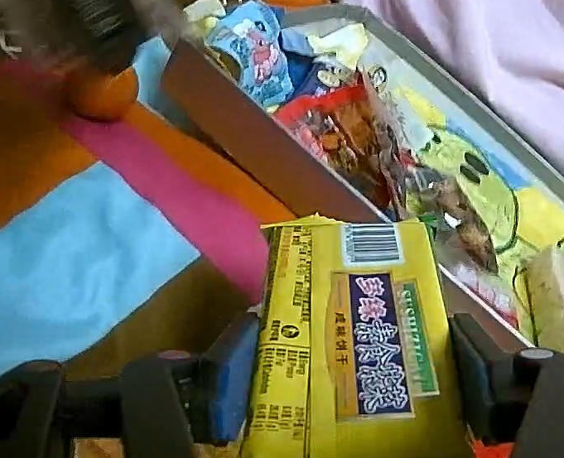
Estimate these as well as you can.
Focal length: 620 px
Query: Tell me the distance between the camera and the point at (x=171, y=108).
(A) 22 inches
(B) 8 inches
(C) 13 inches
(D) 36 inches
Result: (C) 13 inches
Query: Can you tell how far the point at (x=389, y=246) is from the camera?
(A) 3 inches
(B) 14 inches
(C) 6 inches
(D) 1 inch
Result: (C) 6 inches
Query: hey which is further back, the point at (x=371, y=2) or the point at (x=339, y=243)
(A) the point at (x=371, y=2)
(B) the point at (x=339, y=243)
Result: (A) the point at (x=371, y=2)
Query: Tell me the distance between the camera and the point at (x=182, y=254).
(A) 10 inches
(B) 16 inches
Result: (A) 10 inches
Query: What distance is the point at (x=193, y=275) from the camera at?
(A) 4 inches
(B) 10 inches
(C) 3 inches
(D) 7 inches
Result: (B) 10 inches
